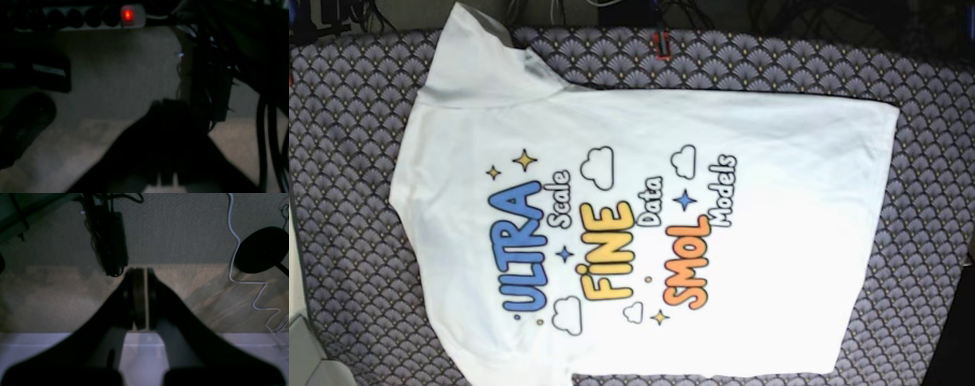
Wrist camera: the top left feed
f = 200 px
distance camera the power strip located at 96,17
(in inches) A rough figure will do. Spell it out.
eighteen inches
